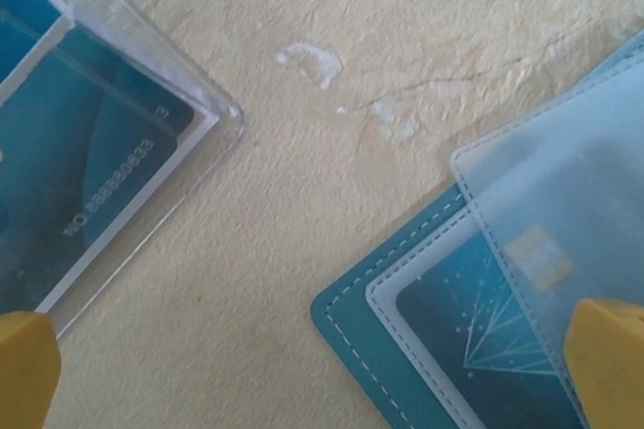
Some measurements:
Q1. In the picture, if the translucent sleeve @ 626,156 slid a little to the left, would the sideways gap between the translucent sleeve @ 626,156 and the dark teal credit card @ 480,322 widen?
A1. no

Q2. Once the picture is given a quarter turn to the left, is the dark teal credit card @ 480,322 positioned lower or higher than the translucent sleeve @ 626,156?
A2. lower

